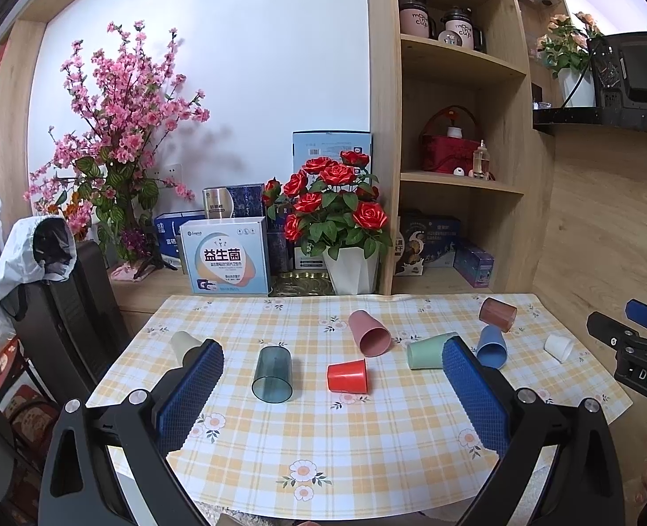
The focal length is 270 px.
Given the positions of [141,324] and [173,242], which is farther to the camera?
[173,242]

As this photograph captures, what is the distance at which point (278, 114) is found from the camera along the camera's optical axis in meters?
0.89

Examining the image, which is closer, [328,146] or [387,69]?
[387,69]

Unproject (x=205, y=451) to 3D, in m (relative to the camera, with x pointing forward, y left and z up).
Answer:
(0.317, 0.186, -0.291)

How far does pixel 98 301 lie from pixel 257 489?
29.28 inches

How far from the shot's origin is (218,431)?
14.08 inches

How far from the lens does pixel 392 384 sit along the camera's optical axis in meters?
0.46

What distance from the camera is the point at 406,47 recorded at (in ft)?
1.72

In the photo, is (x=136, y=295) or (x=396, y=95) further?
(x=136, y=295)

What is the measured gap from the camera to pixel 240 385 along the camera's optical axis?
460 mm

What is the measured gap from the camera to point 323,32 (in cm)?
74.8

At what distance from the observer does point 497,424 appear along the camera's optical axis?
0.06m

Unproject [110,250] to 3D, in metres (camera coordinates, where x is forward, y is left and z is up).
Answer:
(1.011, 1.024, 0.058)

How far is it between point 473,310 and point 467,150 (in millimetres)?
512

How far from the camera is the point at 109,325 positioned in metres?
0.67

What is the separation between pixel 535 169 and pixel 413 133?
46.0 centimetres

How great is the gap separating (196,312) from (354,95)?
889mm
